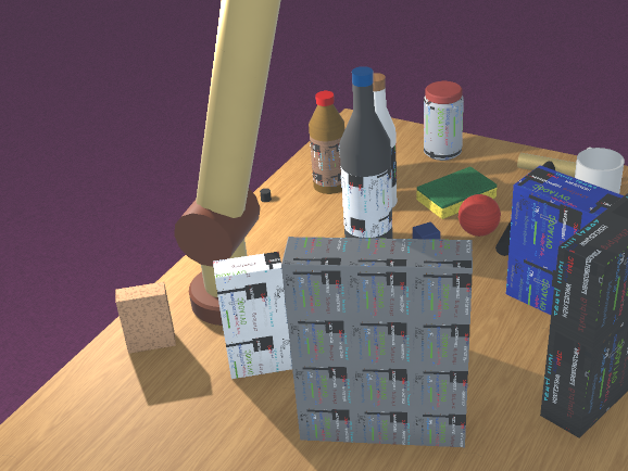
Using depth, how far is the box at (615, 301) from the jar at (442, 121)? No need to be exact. Best guess: 0.7 meters.
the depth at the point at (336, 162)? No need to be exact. About 1.6 meters.
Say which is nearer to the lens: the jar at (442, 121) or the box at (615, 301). Going with the box.
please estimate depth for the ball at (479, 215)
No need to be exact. I'd estimate 1.5 meters.
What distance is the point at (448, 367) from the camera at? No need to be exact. 1.1 meters.
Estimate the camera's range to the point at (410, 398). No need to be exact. The depth is 1.1 meters.
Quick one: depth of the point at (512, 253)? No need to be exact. About 1.4 meters.
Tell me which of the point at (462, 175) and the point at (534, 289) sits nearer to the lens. That would be the point at (534, 289).
